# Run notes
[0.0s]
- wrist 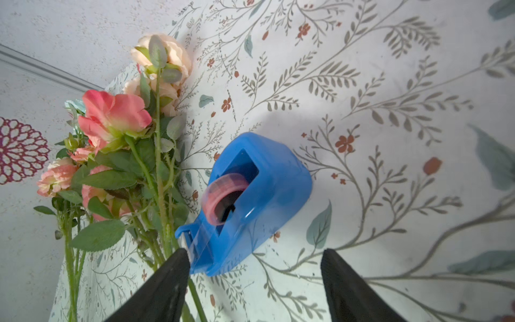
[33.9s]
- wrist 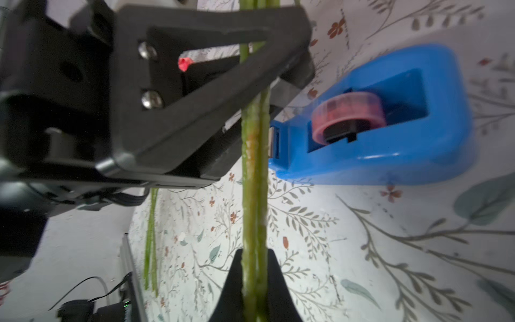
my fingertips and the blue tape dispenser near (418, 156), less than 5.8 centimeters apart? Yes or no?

No.

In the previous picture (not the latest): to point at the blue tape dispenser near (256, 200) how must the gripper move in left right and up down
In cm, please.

Right by 0.0 centimeters, then up by 1.5 centimeters.

